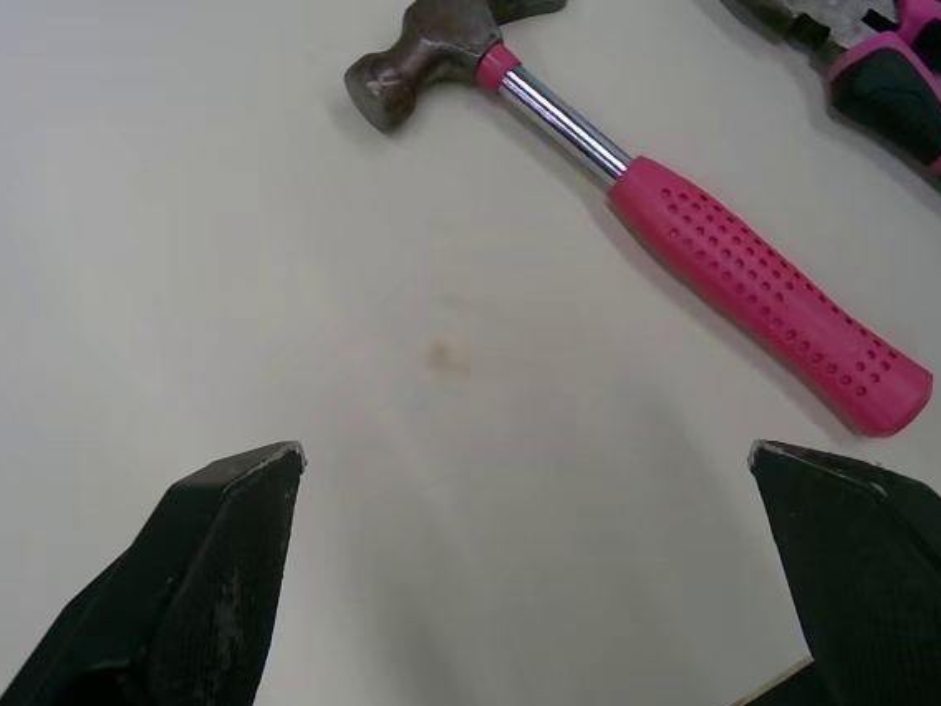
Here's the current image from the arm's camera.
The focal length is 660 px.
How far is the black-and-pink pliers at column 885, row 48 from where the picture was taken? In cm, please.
18.5 cm
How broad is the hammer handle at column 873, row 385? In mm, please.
21 mm
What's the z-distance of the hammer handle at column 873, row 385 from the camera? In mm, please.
170 mm
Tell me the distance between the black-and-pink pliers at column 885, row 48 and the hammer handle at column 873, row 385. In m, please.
0.099 m
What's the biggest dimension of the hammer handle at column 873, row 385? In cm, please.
10.1 cm
